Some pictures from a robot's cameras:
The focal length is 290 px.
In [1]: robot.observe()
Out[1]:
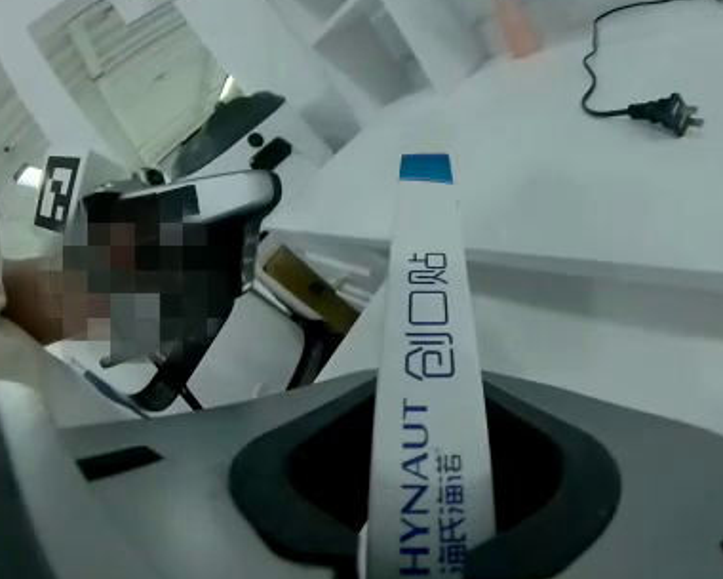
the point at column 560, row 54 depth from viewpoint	10.5 inches
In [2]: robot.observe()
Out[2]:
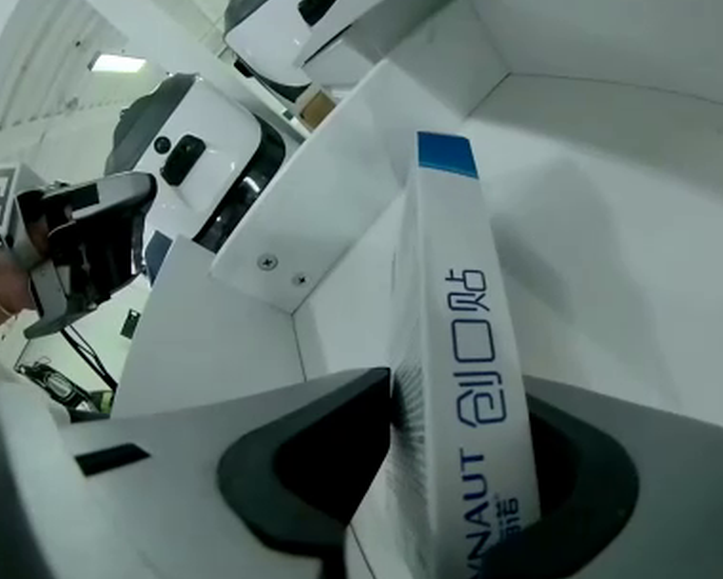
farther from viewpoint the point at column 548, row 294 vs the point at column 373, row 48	the point at column 373, row 48
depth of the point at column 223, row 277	8.8 inches
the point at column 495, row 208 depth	5.8 inches
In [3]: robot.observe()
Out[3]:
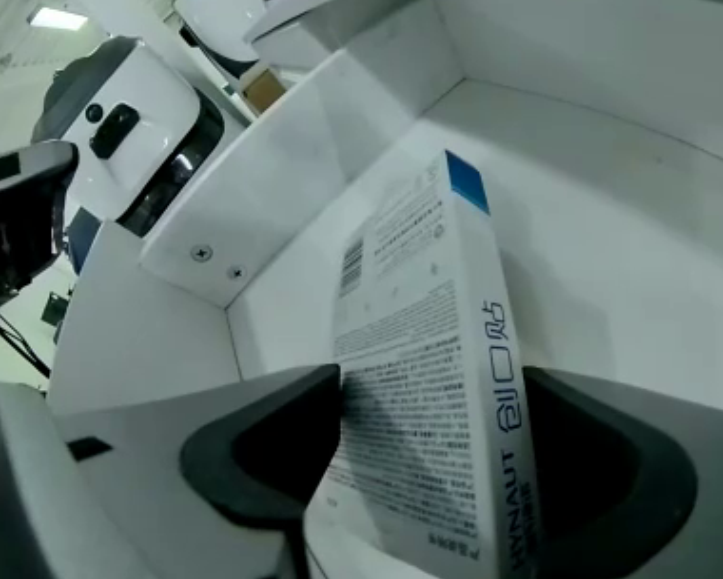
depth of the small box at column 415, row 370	3.1 inches
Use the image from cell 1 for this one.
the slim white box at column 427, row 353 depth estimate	3.4 inches
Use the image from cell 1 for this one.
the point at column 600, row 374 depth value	7.2 inches
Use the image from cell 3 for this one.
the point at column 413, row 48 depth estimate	6.5 inches
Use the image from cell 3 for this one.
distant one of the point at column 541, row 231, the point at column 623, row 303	the point at column 541, row 231
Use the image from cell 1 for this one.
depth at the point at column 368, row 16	22.7 inches
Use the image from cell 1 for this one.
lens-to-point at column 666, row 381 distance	5.5 inches
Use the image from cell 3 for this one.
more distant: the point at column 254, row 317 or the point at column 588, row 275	the point at column 254, row 317
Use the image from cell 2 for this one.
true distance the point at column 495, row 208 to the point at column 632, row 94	4.4 inches
